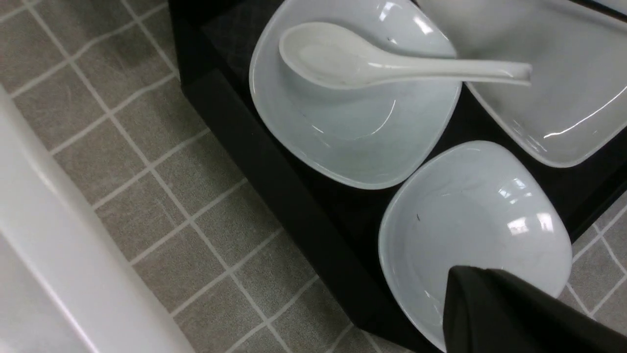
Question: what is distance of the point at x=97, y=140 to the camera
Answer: 258 mm

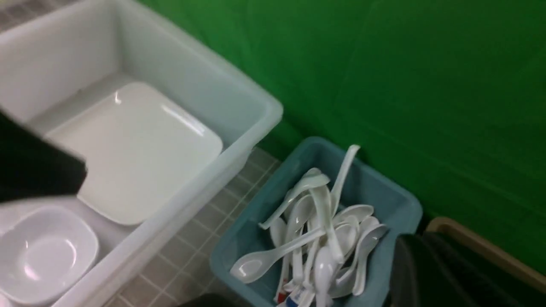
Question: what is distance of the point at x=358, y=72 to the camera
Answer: 540 mm

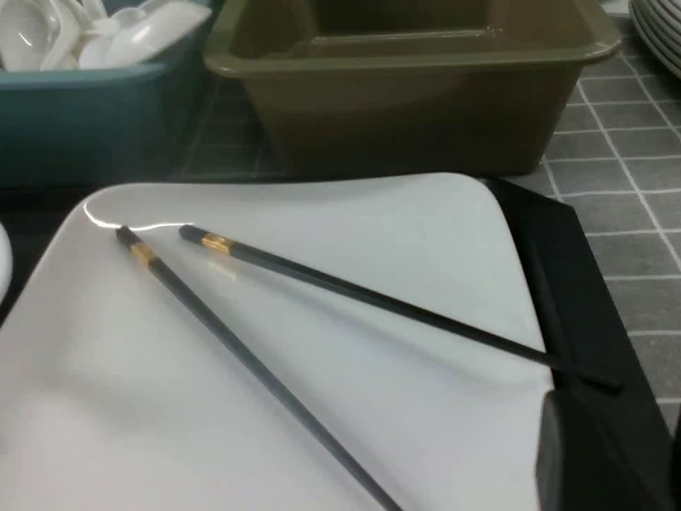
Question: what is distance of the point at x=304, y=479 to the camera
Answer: 239 mm

